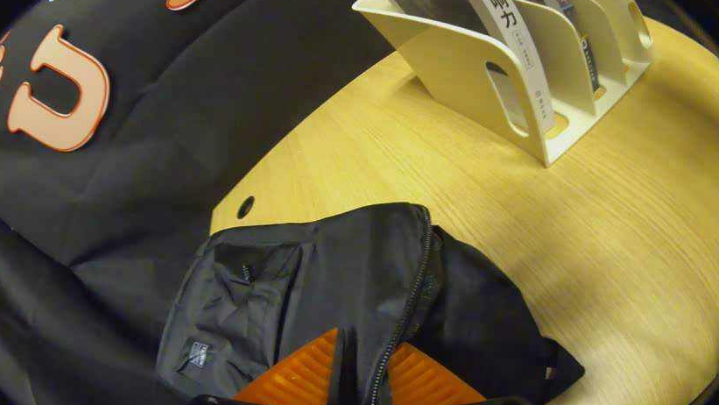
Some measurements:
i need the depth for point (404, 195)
30.9 centimeters.

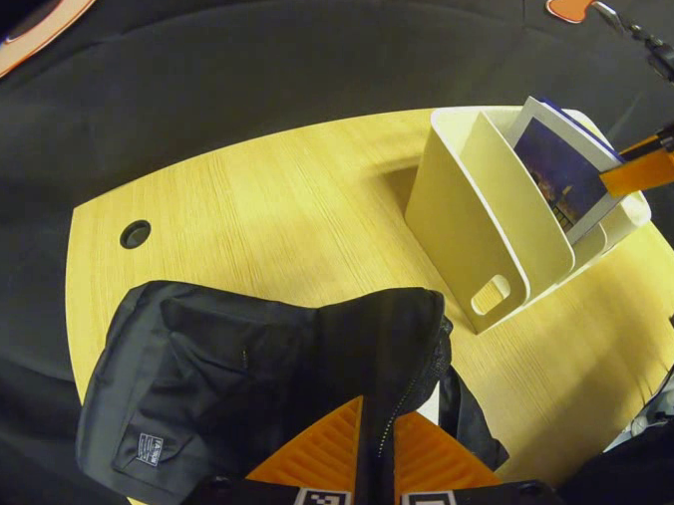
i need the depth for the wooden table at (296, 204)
48.5 centimeters.

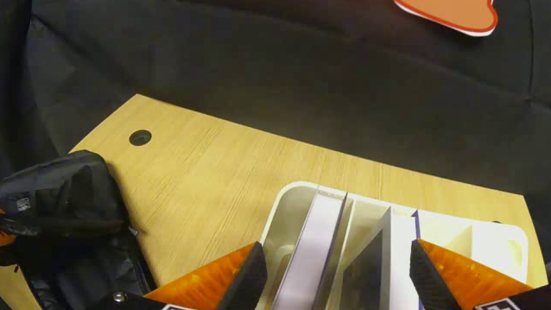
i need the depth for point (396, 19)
33.0 centimeters.

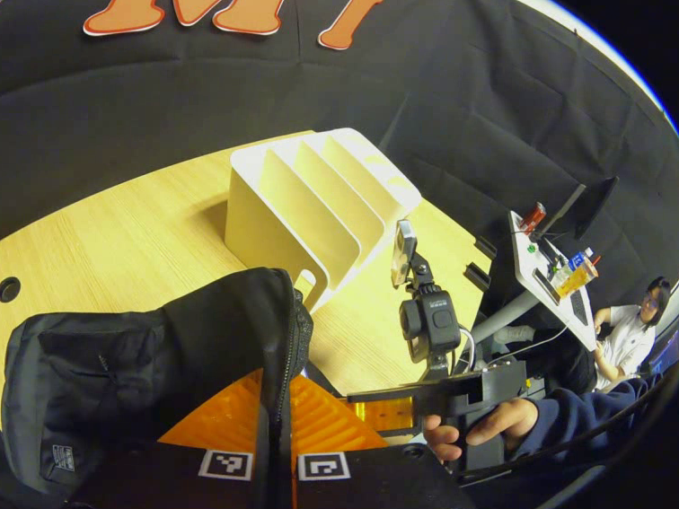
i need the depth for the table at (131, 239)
41.5 centimeters.

